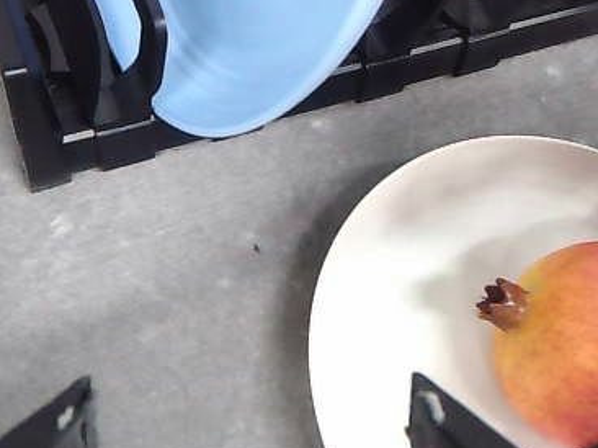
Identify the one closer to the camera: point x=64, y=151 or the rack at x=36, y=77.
rack at x=36, y=77
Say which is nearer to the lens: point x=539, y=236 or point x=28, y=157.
point x=28, y=157
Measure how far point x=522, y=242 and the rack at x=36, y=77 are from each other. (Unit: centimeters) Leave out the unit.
21.7
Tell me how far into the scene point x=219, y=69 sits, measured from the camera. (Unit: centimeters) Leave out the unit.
29.6
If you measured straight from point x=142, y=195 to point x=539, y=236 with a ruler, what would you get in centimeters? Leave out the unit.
17.7
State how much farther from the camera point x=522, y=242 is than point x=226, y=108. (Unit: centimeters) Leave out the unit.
6.4
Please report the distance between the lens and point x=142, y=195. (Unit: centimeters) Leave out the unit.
31.3
